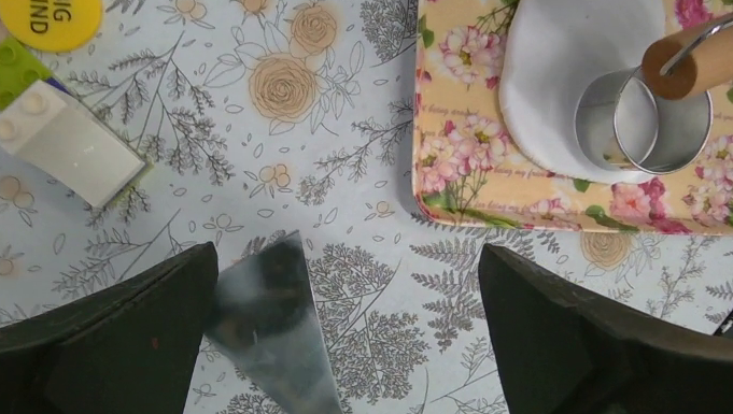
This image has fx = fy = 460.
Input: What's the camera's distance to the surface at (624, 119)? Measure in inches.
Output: ~12.2 inches.
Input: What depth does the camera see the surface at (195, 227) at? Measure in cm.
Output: ~26.2 centimetres.
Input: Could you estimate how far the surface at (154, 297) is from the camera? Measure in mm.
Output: ~102 millimetres.
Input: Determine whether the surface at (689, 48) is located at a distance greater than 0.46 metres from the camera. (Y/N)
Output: N.
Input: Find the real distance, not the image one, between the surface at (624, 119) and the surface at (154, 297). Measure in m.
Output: ~0.313 metres.
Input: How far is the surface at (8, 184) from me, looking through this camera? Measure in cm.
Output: ~24.0 centimetres.
